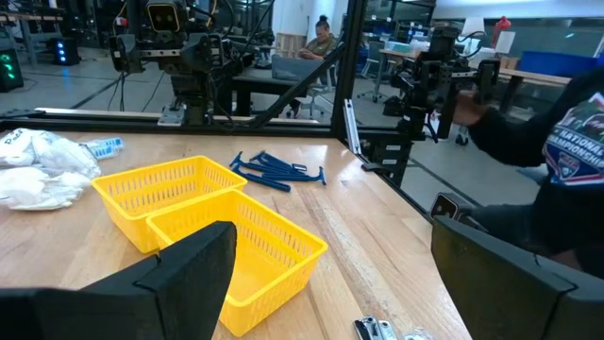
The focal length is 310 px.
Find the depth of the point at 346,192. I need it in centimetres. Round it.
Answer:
Approximately 54 cm.
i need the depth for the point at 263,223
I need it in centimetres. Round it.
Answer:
Approximately 35 cm.
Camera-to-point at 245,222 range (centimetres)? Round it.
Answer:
Approximately 37 cm.
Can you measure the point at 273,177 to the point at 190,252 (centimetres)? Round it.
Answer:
Approximately 48 cm.
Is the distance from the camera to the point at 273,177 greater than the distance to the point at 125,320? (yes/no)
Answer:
Yes.
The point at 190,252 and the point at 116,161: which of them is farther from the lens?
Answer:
The point at 116,161.
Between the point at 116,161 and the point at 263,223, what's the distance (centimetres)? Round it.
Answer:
Approximately 35 cm.
